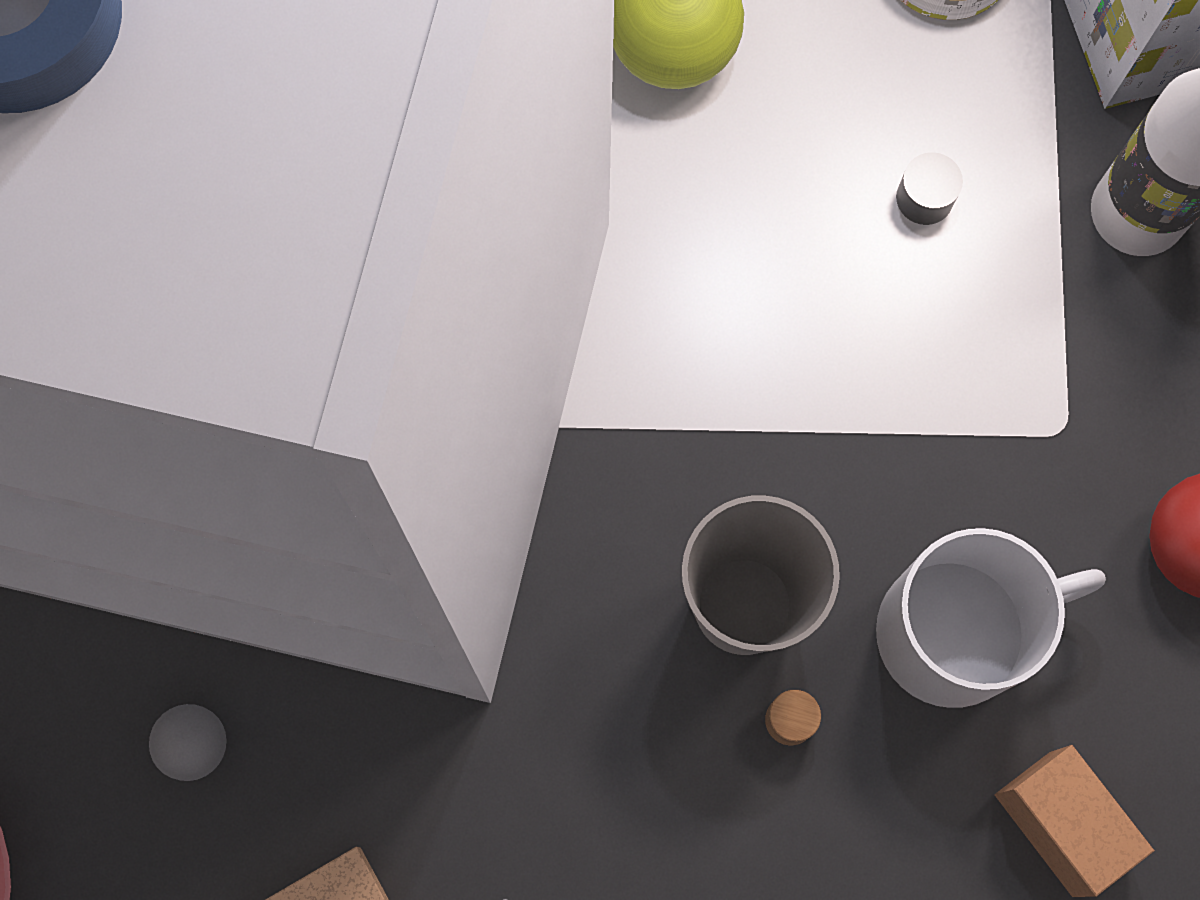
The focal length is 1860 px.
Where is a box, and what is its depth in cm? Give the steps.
Location: (1074, 823)
Edges: (1031, 767), (1117, 879)
Apparent span = sqrt((1117 - 1031)^2 + (879 - 767)^2) = 141 px
Physical span: about 7.4 cm
Distance = focal length * physical span / apparent span = 1860 * 7.4 / 141 = 97.6 cm
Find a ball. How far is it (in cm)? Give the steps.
Location: (187, 742)
Edges: (160, 770), (214, 715)
Apparent span = sqrt((214 - 160)^2 + (770 - 715)^2) = 77 px
Physical span: about 4.2 cm
Distance = focal length * physical span / apparent span = 1860 * 4.2 / 77 = 101.5 cm
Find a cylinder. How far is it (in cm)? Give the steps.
Location: (793, 717)
Edges: (773, 737), (812, 698)
Apparent span = sqrt((812 - 773)^2 + (737 - 698)^2) = 55 px
Physical span: about 3.1 cm
Distance = focal length * physical span / apparent span = 1860 * 3.1 / 55 = 104.8 cm
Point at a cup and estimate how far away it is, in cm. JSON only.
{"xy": [759, 574], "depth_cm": 109.3}
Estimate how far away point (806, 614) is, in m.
1.028
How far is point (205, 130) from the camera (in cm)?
51.1
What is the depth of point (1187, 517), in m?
1.044
